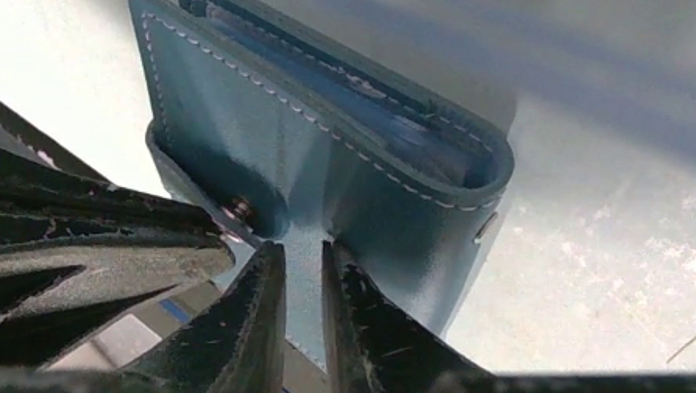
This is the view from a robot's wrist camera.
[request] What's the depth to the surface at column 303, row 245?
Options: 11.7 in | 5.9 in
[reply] 5.9 in
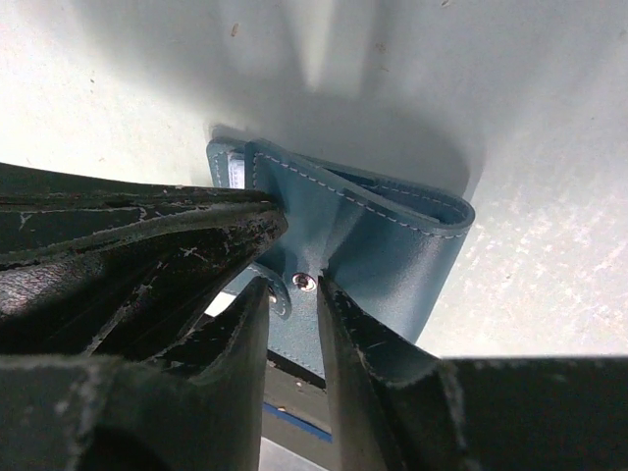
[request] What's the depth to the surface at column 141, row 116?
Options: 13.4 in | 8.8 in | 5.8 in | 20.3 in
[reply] 5.8 in
